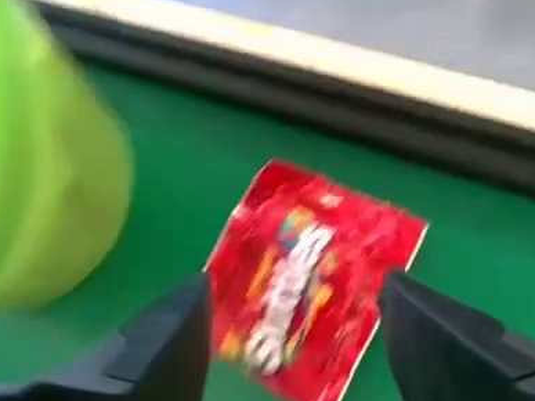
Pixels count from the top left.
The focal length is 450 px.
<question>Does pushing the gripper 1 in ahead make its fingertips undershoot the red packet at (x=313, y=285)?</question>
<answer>yes</answer>
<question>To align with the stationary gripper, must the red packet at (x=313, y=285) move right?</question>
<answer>no</answer>
